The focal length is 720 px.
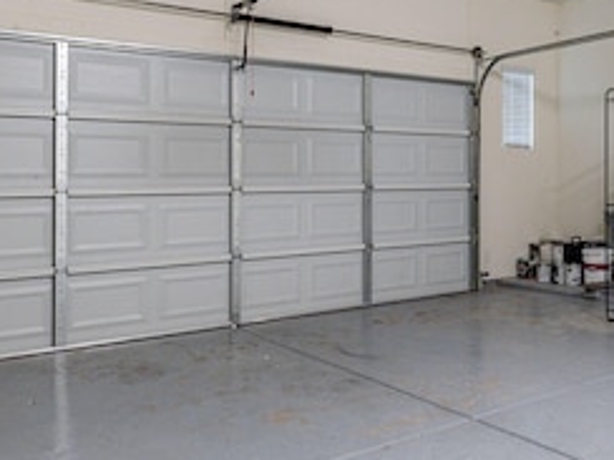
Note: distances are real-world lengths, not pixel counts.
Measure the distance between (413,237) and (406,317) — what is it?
1.03 meters

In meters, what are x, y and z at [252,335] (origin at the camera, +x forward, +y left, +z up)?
(5.75, 0.33, -0.76)

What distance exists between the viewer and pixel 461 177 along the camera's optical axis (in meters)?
7.01

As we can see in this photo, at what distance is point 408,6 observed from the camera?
673 centimetres

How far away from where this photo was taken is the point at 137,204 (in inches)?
226

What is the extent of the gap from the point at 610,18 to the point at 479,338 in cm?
399

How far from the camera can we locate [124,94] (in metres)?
5.67

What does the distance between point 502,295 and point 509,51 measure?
257 cm

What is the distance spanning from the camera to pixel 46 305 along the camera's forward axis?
5540mm

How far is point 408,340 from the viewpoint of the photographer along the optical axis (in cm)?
524

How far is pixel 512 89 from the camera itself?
7.45m

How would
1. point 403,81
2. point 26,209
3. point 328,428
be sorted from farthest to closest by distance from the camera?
point 403,81 > point 26,209 > point 328,428

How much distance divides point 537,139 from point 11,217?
4922 millimetres

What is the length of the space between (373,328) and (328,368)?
1.16 metres

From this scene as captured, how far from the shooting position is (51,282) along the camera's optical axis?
5.54 metres

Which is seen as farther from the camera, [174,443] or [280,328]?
[280,328]

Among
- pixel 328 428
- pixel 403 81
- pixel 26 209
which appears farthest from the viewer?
pixel 403 81

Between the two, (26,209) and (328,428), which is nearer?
(328,428)

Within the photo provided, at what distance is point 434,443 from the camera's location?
10.6ft

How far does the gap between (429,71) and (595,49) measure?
1.97 metres

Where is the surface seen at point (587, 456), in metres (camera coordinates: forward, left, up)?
(2.92, -1.18, -0.95)

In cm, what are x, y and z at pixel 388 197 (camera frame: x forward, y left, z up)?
(667, -79, 31)

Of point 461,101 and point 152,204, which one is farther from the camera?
point 461,101
